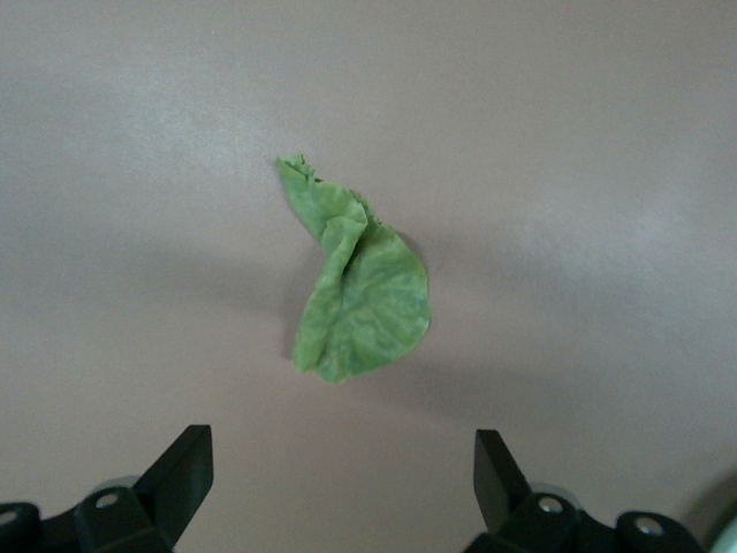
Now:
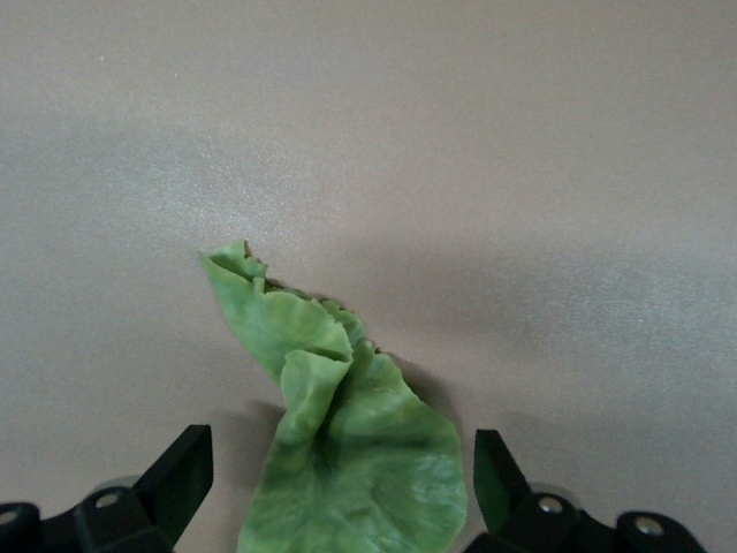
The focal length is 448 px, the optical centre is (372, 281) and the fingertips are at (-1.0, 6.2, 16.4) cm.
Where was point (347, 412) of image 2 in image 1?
[363, 255]
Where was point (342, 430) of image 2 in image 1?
[359, 265]
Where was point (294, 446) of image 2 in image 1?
[332, 271]
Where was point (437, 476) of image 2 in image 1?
[413, 299]
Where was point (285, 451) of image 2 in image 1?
[326, 275]
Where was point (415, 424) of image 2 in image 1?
[402, 262]
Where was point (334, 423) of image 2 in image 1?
[354, 262]
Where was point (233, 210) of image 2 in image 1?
[294, 134]
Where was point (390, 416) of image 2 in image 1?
[389, 254]
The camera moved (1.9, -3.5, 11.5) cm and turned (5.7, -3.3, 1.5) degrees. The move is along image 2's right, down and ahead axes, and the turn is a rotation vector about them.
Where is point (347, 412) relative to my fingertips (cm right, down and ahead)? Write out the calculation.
Same point in image 1: (363, 255)
Lens distortion: small
Without the rotation = (363, 255) rotated by (-5.7, 3.3, -1.5) degrees = (389, 300)
Parallax in y = 300 - 412 = -112 px
Pixels from centre = 300 - 281 = 19 px
Depth = (focal length * move down - pixels from centre * move ahead) / parallax = (448 * (-3.5) - 19 * 11.5) / (-112) = (-1568 - 218.5) / (-112) = -1786.5 / (-112) = 16.0 cm
Right of the camera = (x - centre x) * depth / focal length = (347 - 372) * 16.0 / 448 = -0.9 cm
Down from the camera = (y - centre y) * depth / focal length = (412 - 281) * 16.0 / 448 = 4.7 cm
Offset = (right, down, depth) - fingertips = (-0.9, 4.7, 16.0) - (-1.0, 6.2, 16.4) = (0.1, -1.5, -0.4) cm
Between the fingers? maybe
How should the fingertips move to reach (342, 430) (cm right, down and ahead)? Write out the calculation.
Same point in image 1: (359, 265)
Lens distortion: small
Without the rotation = (359, 265) rotated by (-5.7, 3.3, -1.5) degrees = (385, 310)
Parallax in y = 310 - 430 = -120 px
Pixels from centre = 310 - 281 = 29 px
Depth = (focal length * move down - pixels from centre * move ahead) / parallax = (448 * (-3.5) - 29 * 11.5) / (-120) = (-1568 - 333.5) / (-120) = -1901.5 / (-120) = 15.8 cm
Right of the camera = (x - centre x) * depth / focal length = (342 - 372) * 15.8 / 448 = -1.1 cm
Down from the camera = (y - centre y) * depth / focal length = (430 - 281) * 15.8 / 448 = 5.3 cm
Offset = (right, down, depth) - fingertips = (-1.1, 5.3, 15.8) - (-1.0, 6.2, 16.4) = (-0.1, -0.9, -0.6) cm
Between the fingers? maybe
